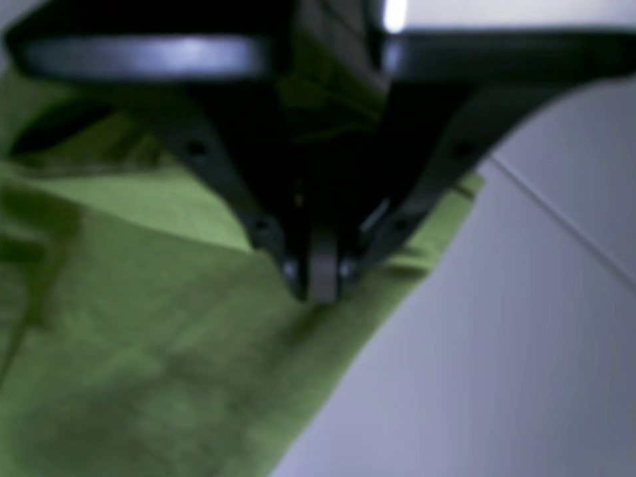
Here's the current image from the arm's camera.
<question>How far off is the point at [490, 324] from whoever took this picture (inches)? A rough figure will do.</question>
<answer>5</answer>
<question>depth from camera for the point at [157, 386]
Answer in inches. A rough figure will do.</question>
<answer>5</answer>
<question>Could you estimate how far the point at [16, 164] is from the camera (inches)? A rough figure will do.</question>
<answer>5</answer>
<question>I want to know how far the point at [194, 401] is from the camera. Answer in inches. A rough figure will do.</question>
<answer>5</answer>
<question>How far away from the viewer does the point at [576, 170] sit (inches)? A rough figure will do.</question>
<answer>5</answer>
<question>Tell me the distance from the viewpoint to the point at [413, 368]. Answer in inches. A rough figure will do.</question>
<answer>5</answer>
